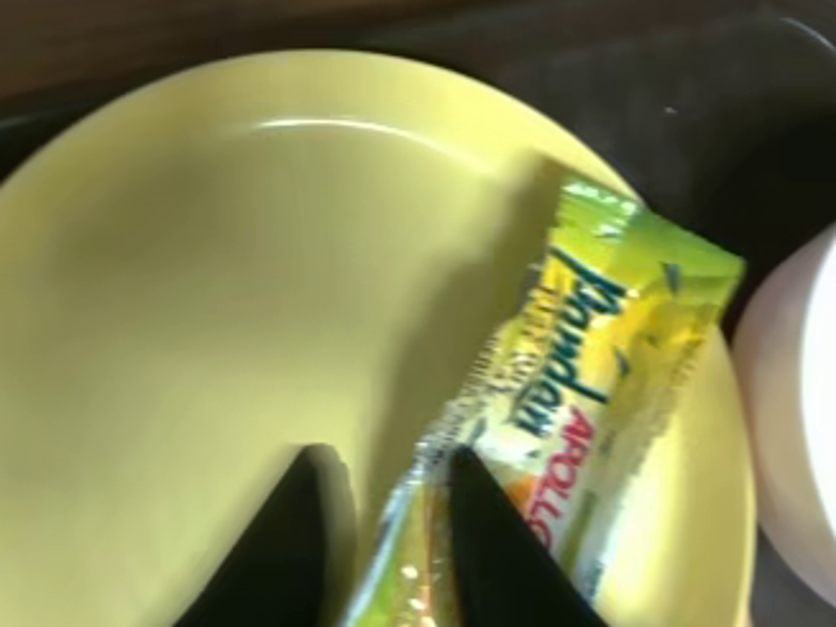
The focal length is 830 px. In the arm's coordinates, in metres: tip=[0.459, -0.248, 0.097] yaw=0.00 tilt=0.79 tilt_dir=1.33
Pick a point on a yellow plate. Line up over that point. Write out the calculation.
Yellow plate: at (221, 293)
Spot straight below the gripper: (267, 471)
Gap right in the picture ≈ -0.012 m
Gap up in the picture ≈ 0.039 m
Picture right, in the arm's axes = (cos(yaw), sin(yaw)) = (cos(0.00), sin(0.00)) = (1.000, 0.000)
Picture up, in the arm's axes = (-sin(yaw), cos(yaw)) = (0.000, 1.000)
Move = gap right * picture right + gap up * picture up = -0.012 * (1.000, 0.000) + 0.039 * (0.000, 1.000) = (-0.012, 0.039) m
Target = tip + move = (0.459, -0.248) + (-0.012, 0.039) = (0.447, -0.209) m
Distance to move = sqrt((-0.012)^2 + 0.039^2) = 0.041 m
Lined up to begin with (within 0.02 m)? 0.041 >= 0.02, so no
